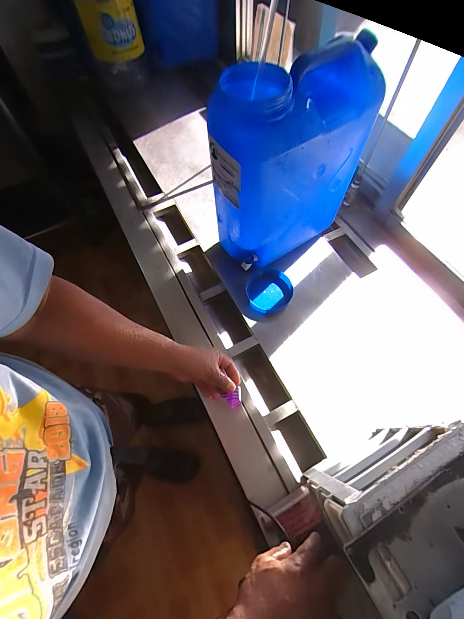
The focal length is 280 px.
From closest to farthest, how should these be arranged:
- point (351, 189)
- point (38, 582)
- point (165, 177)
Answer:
point (38, 582) < point (351, 189) < point (165, 177)

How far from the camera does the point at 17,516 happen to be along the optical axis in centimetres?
24.0

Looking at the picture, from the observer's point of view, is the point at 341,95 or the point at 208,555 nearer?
the point at 341,95

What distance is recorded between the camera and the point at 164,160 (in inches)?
39.95

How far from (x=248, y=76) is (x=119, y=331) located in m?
0.498

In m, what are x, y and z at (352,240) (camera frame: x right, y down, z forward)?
(0.367, -0.210, 0.853)

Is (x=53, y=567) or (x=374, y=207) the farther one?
(x=374, y=207)

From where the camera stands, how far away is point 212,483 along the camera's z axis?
3.746ft

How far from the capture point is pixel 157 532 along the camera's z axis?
1.091 meters

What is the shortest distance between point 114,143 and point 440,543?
4.622 feet

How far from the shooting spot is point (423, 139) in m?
0.659

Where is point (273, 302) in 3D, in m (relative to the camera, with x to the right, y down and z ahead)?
(0.112, -0.020, 0.760)

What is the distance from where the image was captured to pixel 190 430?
46.99 inches

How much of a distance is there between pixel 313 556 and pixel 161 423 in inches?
36.67

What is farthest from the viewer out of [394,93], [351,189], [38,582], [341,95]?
[351,189]

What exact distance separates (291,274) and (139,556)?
46.57 inches

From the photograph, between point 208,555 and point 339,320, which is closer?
point 339,320

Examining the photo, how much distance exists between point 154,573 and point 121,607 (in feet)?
0.445

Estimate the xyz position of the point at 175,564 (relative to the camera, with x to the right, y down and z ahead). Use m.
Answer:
(-0.212, 0.953, 1.044)

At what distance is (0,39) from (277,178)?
1.617 m

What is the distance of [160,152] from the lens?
3.482ft

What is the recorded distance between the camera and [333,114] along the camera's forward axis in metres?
0.523

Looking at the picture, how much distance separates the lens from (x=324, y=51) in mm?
467
